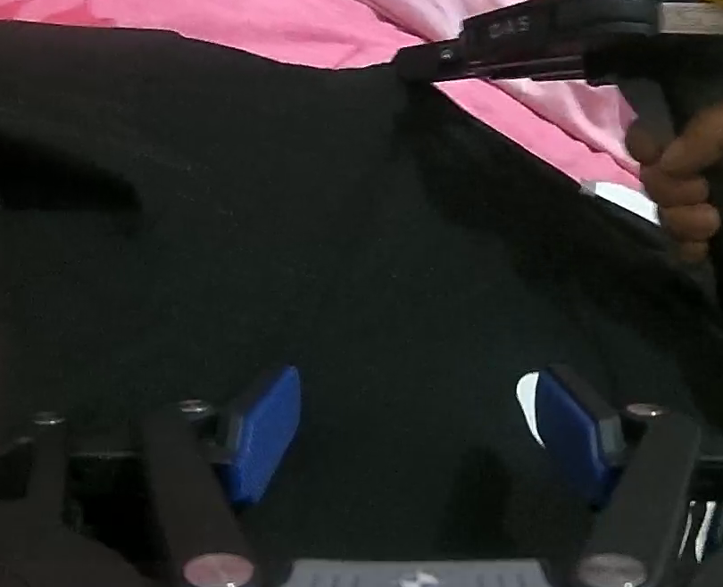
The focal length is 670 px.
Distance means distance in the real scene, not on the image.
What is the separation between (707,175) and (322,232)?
15.4 cm

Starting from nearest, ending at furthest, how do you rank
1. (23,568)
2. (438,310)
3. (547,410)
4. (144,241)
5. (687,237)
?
(23,568) < (547,410) < (144,241) < (438,310) < (687,237)

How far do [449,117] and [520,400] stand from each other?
162mm

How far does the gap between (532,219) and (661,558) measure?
21.3 centimetres

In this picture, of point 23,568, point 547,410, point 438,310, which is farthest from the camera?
point 438,310

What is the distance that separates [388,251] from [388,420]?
67mm

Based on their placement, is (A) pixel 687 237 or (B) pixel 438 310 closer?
(B) pixel 438 310

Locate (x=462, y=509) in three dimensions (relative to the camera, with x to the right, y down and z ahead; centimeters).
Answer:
(2.3, 5.1, 14.8)

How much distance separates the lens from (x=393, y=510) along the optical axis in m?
0.14

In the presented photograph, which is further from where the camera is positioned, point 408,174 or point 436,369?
point 408,174

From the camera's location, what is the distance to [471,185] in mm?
264

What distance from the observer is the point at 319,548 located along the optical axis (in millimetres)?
126

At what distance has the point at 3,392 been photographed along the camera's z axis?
0.12 m

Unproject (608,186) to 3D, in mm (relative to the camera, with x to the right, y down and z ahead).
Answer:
(148, -62, 374)

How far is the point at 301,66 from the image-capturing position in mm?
287

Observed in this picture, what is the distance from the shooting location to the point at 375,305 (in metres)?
0.19

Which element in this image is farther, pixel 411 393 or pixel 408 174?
pixel 408 174

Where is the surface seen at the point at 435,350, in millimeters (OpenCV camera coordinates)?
(21, 16, 188)

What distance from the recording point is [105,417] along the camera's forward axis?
0.13 m

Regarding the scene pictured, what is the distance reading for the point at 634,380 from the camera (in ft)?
0.71

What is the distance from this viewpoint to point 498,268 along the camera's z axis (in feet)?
0.76

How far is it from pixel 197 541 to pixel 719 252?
0.782ft

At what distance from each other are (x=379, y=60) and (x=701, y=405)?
0.831 feet
